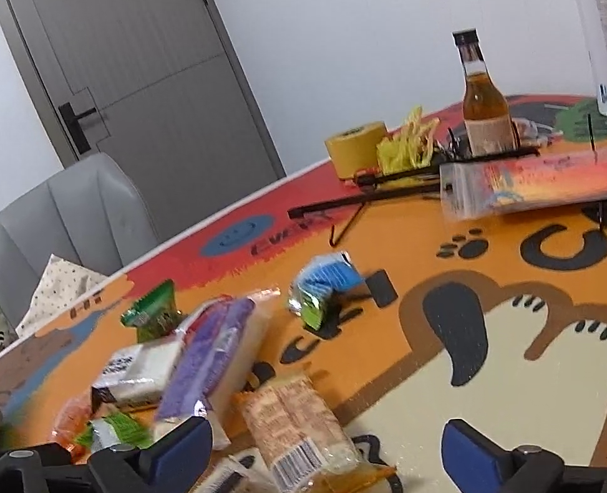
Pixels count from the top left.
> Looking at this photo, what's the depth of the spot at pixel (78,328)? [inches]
19.5 inches
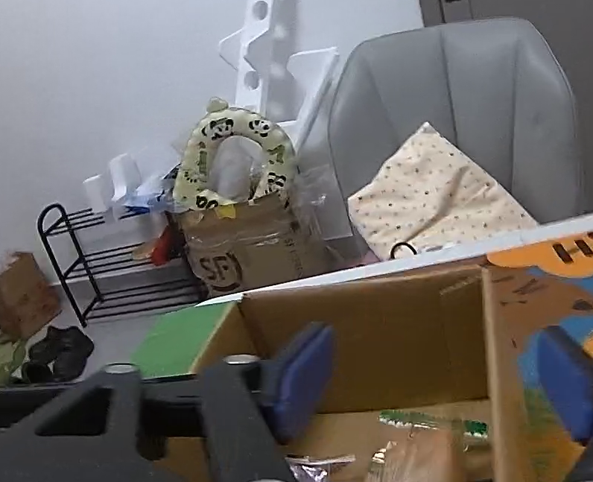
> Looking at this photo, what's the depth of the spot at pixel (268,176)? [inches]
67.6 inches
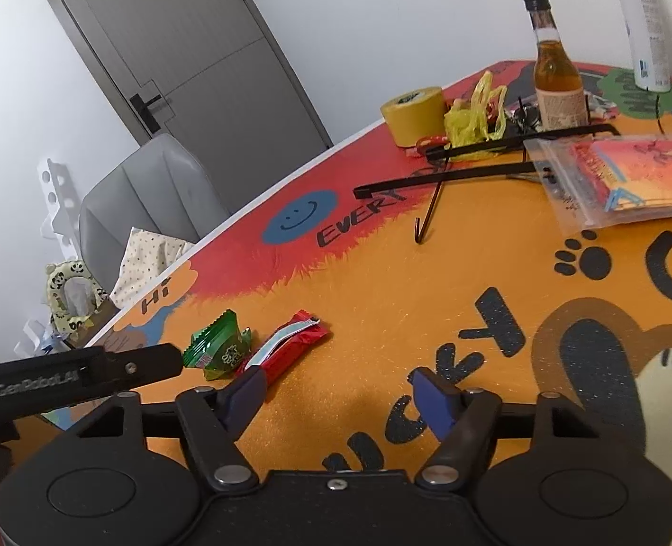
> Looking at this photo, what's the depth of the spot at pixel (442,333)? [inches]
7.7 inches
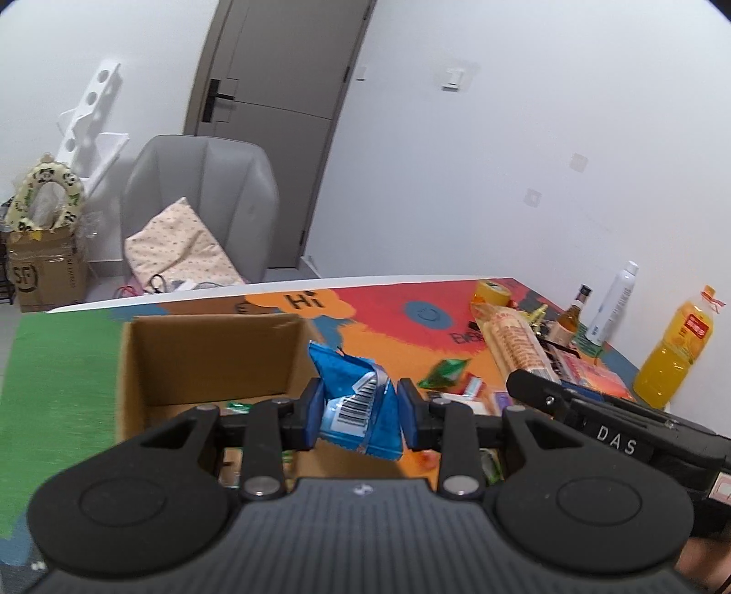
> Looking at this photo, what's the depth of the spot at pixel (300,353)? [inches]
11.9 inches
